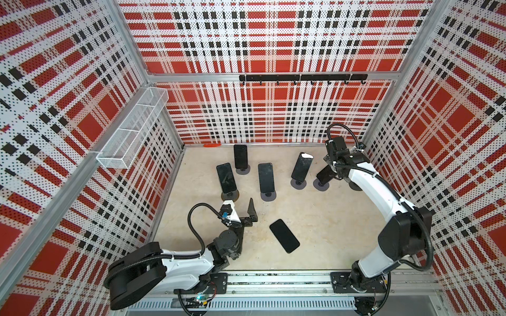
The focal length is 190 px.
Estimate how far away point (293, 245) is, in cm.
84.3
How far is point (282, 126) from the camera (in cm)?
119.5
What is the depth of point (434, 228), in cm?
76.1
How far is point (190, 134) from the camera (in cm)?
121.8
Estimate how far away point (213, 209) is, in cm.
66.4
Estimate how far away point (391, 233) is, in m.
0.46
